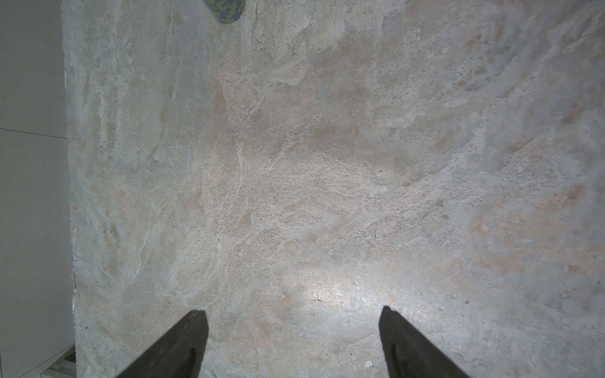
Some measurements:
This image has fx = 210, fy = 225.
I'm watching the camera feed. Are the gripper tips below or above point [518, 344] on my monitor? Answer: In the picture, the gripper tips are above point [518, 344].
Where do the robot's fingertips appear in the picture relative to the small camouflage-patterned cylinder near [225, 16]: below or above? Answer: In the picture, the robot's fingertips are below the small camouflage-patterned cylinder near [225, 16].
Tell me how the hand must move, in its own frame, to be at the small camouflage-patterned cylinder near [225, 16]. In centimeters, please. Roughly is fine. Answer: Move 7 cm left, 14 cm up and 20 cm forward.
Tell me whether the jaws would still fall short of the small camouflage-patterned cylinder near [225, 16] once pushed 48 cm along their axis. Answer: no
